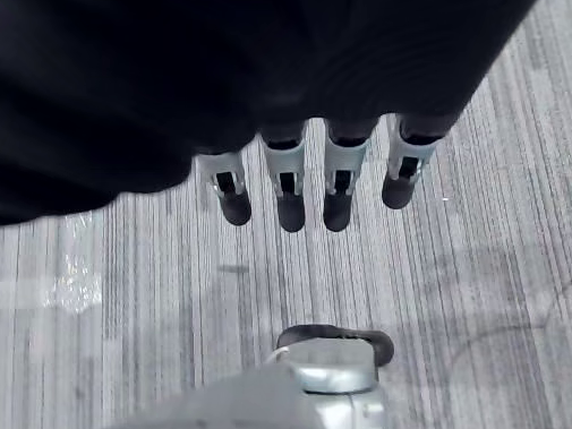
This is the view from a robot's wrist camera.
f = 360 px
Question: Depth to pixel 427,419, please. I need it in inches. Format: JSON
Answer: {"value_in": 21.0}

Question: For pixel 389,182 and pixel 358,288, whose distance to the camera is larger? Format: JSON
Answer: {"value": "pixel 358,288"}

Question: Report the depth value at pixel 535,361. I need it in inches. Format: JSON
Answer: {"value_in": 20.7}

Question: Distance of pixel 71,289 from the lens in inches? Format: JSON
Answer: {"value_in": 25.0}

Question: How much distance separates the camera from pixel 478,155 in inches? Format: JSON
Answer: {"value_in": 23.6}

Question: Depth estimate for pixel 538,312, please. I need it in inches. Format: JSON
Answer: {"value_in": 21.2}

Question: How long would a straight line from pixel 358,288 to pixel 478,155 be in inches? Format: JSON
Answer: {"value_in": 11.7}

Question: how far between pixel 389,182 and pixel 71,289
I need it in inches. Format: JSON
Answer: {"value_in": 25.6}

